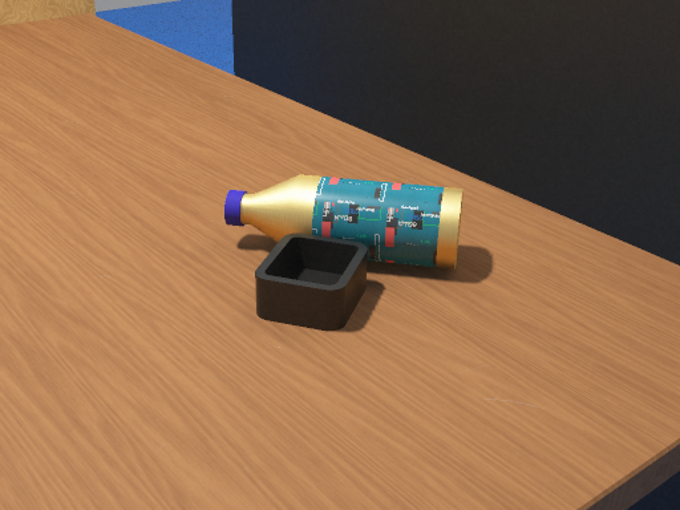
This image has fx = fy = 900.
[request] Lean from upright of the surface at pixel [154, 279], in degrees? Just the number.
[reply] 90
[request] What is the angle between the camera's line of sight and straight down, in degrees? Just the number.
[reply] 62
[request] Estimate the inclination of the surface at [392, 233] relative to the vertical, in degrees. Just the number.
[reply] 11
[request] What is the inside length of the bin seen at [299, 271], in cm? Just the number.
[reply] 6.6
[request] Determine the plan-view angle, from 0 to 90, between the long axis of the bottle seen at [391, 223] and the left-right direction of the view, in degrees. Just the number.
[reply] 10
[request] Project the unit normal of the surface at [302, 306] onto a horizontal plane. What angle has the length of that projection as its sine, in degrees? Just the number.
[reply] 90
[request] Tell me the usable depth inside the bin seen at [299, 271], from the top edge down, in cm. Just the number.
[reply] 2.8
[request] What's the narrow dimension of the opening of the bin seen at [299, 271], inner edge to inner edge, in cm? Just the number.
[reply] 5.6
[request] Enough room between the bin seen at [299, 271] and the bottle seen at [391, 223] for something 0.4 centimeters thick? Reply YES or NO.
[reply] YES
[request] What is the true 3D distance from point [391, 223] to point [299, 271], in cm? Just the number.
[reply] 8.2
